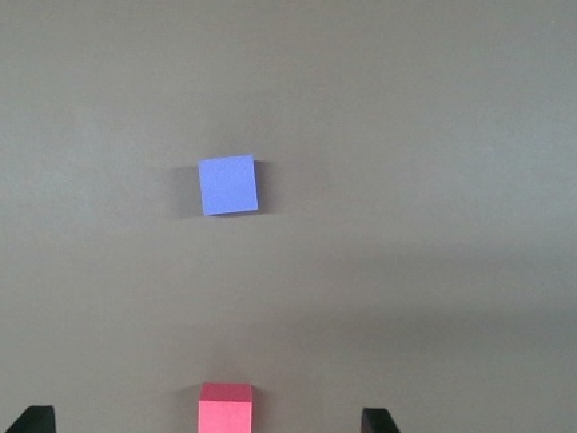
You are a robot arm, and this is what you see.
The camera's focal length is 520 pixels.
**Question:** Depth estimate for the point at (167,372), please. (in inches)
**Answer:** 24.4 in

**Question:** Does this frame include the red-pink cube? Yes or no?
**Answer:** yes

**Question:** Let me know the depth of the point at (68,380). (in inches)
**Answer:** 24.0 in

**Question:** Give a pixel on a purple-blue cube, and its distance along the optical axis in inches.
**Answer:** (229,185), 22.3 in

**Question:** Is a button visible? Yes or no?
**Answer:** no

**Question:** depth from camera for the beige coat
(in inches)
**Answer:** I don't see the beige coat anywhere in the frame.

